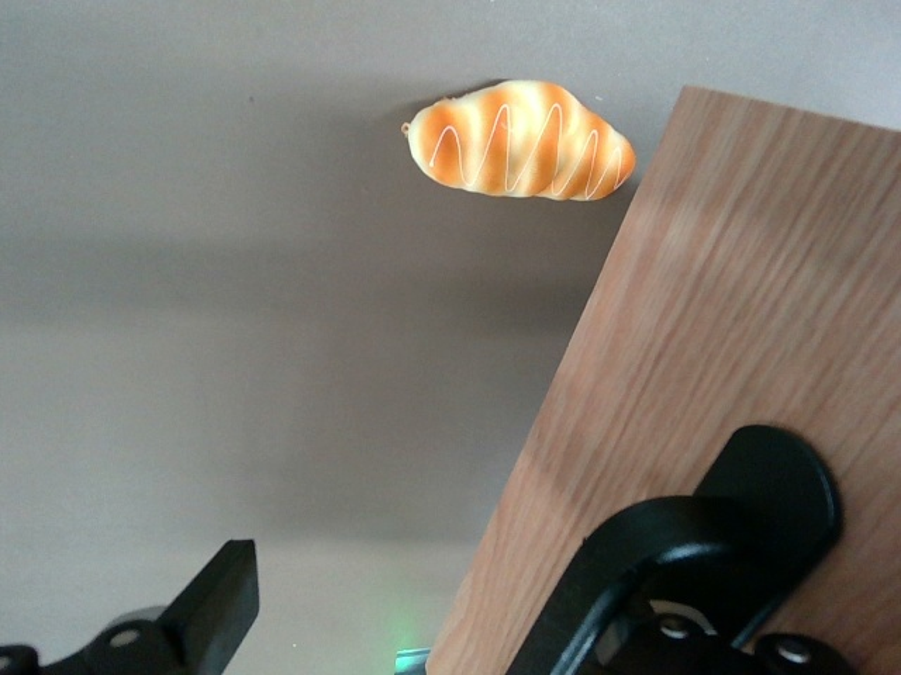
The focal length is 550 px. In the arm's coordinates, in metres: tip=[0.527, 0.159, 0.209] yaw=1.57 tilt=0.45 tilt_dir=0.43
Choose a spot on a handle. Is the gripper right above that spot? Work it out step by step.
Handle: pixel (775, 485)
Where the gripper would land: (364, 247)
Error right in the picture ≈ 0.072 m
Error up in the picture ≈ 0.045 m, ignoring height (the point only appears below the landing spot because of the viewpoint)
Picture right, in the arm's axes = (cos(yaw), sin(yaw)) = (cos(1.57), sin(1.57)) = (0.001, 1.000)
Picture up, in the arm's axes = (-sin(yaw), cos(yaw)) = (-1.000, 0.001)
Move = error right × picture right + error up × picture up = 0.072 × (0.001, 1.000) + 0.045 × (-1.000, 0.001) = (-0.045, 0.072) m
Goal = tip + move = (0.527, 0.159) + (-0.045, 0.072) = (0.482, 0.231) m
Distance to move = √((-0.045)² + 0.072²) = 0.085 m
Lined up (within 0.02 m)? 0.085 ≥ 0.02, so no
